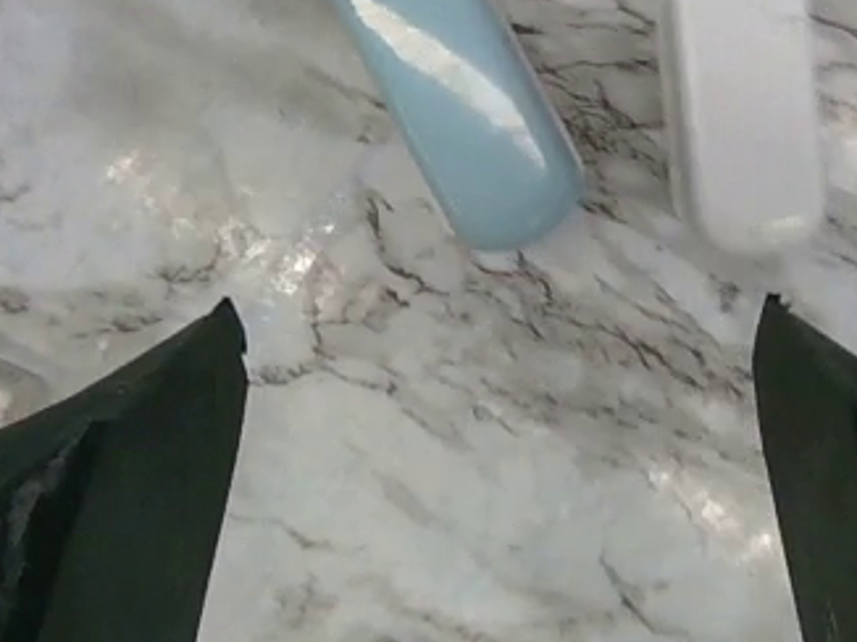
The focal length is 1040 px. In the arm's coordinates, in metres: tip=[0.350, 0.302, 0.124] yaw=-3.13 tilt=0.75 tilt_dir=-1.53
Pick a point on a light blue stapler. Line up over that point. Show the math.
Light blue stapler: pixel (477, 119)
Going straight down, the gripper lands at: (523, 257)
Offset right in the picture ≈ -0.009 m
Offset up in the picture ≈ 0.030 m
Picture right, in the arm's axes = (cos(yaw), sin(yaw)) = (cos(-3.13), sin(-3.13)) = (-1.000, -0.012)
Picture up, in the arm's axes = (-sin(yaw), cos(yaw)) = (0.012, -1.000)
Move = offset right × picture right + offset up × picture up = -0.009 × (-1.000, -0.012) + 0.030 × (0.012, -1.000) = (0.009, -0.030) m
Target = tip + move = (0.350, 0.302) + (0.009, -0.030) = (0.359, 0.272) m
Distance to move = √(0.009² + (-0.030)²) = 0.031 m
Lined up already (within 0.02 m)? 0.031 ≥ 0.02, so no
